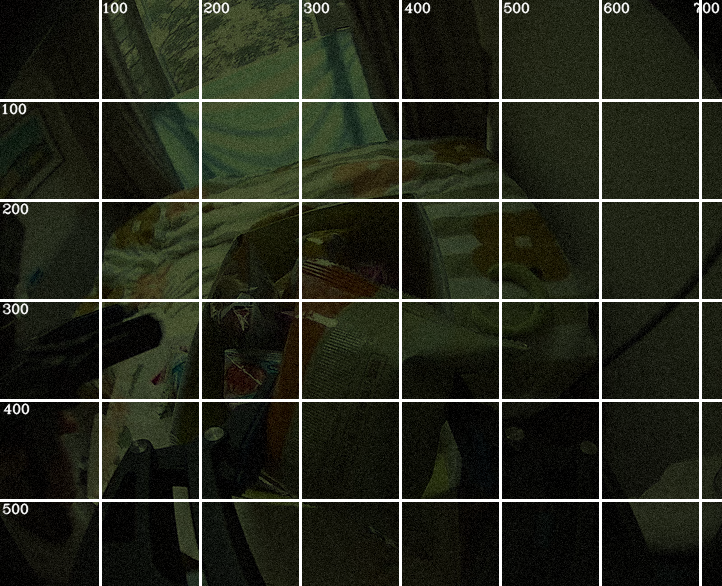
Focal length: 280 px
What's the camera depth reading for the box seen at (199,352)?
22.8cm
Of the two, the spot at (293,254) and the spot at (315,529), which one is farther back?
the spot at (293,254)
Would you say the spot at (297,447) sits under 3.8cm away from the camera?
no
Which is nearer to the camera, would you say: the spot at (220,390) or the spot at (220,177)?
the spot at (220,390)
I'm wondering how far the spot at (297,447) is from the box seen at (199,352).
19.9cm
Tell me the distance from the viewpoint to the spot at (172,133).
104.9cm
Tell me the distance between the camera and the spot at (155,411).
36.0cm
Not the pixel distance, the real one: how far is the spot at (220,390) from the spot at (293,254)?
18.7cm
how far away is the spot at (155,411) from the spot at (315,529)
34.8cm
